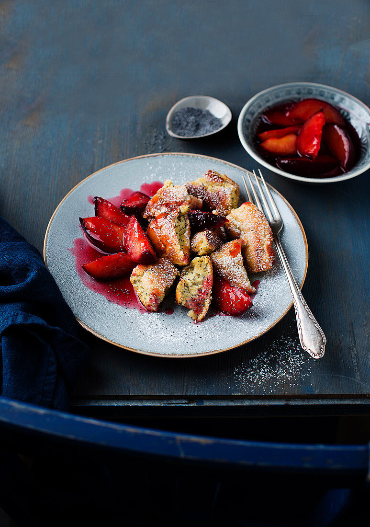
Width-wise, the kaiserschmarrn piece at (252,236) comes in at 3.8cm.
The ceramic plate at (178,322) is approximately 23.4cm in width.
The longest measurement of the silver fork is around 17.4cm.
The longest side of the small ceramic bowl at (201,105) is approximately 7.9cm.
